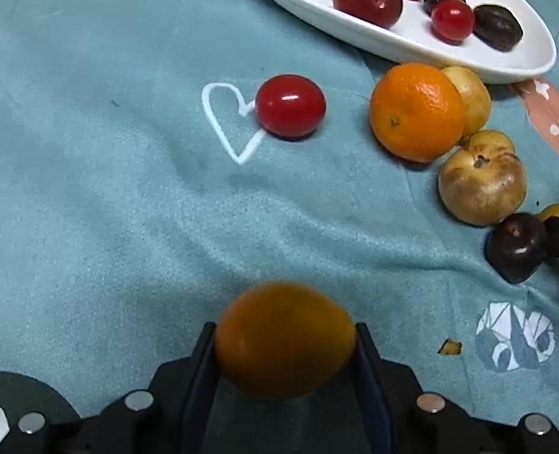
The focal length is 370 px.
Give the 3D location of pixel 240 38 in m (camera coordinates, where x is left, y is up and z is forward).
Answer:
(0.023, 0.109, 0.195)

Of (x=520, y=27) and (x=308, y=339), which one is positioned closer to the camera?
(x=308, y=339)

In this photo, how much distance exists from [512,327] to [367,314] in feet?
0.237

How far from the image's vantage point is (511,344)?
133 millimetres

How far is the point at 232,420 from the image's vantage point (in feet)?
0.361

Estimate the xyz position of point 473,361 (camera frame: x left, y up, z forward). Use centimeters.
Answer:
(-7.9, -5.4, 12.9)

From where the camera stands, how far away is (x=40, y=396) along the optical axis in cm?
10.1

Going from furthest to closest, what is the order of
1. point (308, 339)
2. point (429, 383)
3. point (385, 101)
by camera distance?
point (385, 101) → point (429, 383) → point (308, 339)

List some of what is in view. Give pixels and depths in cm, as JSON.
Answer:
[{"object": "small orange fruit", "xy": [284, 339], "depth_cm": 9.7}, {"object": "teal tablecloth", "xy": [43, 157], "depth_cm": 14.6}]

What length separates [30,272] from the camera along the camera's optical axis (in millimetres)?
123

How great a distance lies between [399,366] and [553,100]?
25.5 cm

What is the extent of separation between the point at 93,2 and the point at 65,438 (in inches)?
10.47

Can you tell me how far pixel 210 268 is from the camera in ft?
0.438

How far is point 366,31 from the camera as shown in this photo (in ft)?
0.542

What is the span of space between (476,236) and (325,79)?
0.363 feet

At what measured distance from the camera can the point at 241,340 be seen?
98mm

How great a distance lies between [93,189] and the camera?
14.2 centimetres

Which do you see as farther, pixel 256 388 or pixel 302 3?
pixel 302 3
